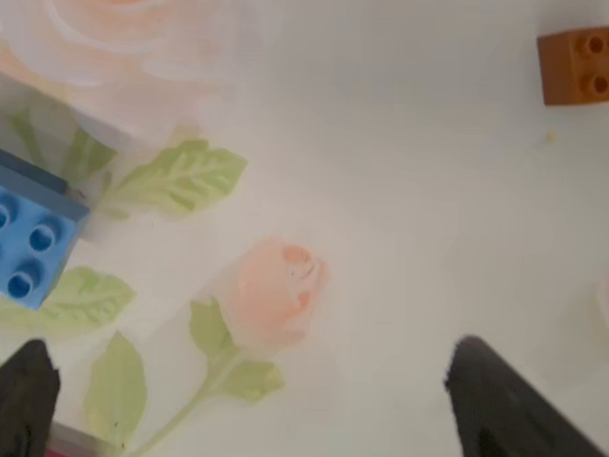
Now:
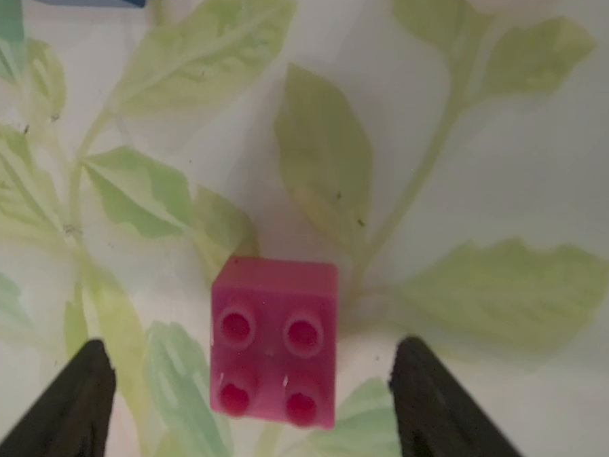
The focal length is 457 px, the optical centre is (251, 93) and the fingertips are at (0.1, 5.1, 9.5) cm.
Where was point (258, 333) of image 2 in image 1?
out of view
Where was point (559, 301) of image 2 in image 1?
out of view
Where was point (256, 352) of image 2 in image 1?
out of view
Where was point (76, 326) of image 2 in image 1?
out of view
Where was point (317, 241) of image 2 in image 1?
[91, 449]
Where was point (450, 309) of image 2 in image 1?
out of view
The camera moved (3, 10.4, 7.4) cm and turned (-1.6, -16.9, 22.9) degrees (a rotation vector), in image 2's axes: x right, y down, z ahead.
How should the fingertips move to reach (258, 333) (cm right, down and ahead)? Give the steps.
In image 1: out of view, so can't triangulate
Depth by eye ~ 11.4 cm
Right of the camera ~ 0.2 cm
Down from the camera ~ 5.6 cm
Offset = (right, down, depth) - fingertips = (0.2, 5.6, 11.4) - (0.1, 5.1, 9.5) = (0.1, 0.5, 1.9) cm
Would closing now pinch that exact spot? maybe
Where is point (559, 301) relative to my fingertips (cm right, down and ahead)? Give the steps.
In image 1: out of view, so can't triangulate
Depth by eye ~ 12.3 cm
Right of the camera ~ 8.3 cm
Down from the camera ~ 5.2 cm
Offset = (right, down, depth) - fingertips = (8.3, 5.2, 12.3) - (0.1, 5.1, 9.5) = (8.2, 0.1, 2.8) cm
Would closing now pinch that exact spot? no
